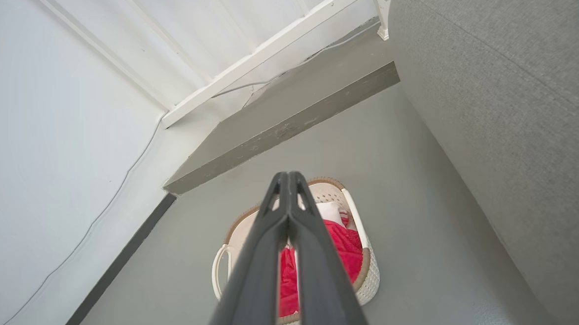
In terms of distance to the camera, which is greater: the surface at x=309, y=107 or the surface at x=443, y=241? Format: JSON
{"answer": "surface at x=309, y=107"}
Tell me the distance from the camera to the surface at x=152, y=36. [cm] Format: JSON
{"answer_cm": 82.1}
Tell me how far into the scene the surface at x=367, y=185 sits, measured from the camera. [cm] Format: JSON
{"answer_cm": 56.2}
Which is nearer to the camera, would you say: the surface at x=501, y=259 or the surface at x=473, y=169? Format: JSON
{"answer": "surface at x=473, y=169"}
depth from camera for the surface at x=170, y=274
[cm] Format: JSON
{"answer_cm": 75.2}
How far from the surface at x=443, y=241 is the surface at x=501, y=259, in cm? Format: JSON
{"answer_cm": 7.9}
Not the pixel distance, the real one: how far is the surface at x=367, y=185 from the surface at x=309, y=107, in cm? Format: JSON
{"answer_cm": 31.7}
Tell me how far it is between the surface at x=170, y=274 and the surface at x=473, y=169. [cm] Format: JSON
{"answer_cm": 83.0}
